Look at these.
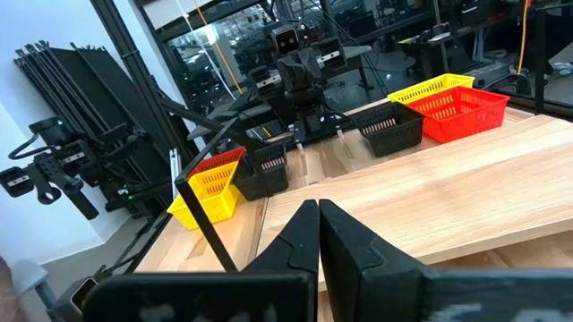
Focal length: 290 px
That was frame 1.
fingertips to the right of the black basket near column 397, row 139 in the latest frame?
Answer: no
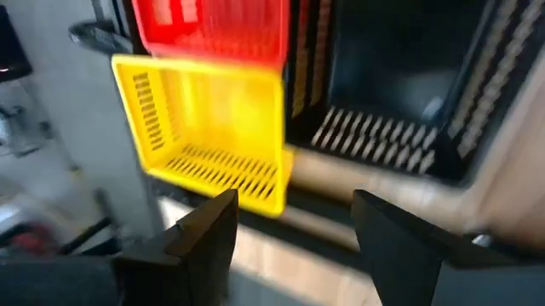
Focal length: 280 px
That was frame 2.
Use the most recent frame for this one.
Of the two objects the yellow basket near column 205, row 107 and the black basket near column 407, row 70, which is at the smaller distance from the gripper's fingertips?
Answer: the black basket
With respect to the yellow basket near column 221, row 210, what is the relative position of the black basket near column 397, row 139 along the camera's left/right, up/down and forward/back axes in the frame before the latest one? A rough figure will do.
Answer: right by 311 mm, up by 127 mm, back by 8 mm
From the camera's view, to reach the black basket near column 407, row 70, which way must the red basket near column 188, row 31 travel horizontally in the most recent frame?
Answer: right
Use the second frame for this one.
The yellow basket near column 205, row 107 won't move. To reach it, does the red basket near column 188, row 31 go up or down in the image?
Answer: down
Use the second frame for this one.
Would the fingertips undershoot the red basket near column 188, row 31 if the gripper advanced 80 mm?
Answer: yes
